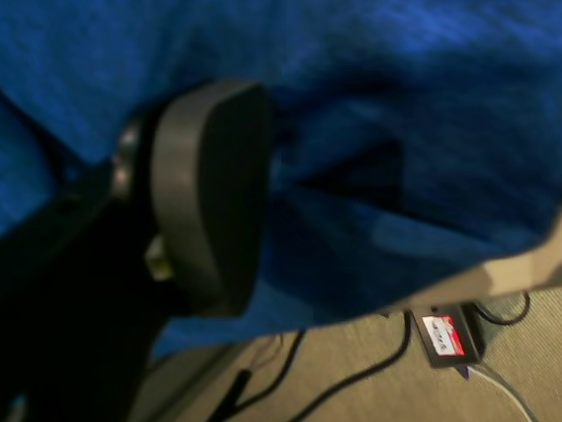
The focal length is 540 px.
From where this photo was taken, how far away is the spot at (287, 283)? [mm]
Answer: Looking through the camera, the spot at (287, 283) is about 121mm away.
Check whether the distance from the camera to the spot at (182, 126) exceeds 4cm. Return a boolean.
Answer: true
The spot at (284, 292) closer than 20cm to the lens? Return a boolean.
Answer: true
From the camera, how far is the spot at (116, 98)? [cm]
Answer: The distance from the camera to the spot at (116, 98) is 13.0cm.
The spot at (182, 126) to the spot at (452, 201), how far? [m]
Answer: distance from the spot at (182, 126) to the spot at (452, 201) is roughly 0.047m
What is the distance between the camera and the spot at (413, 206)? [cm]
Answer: The spot at (413, 206) sits 9.9cm from the camera.
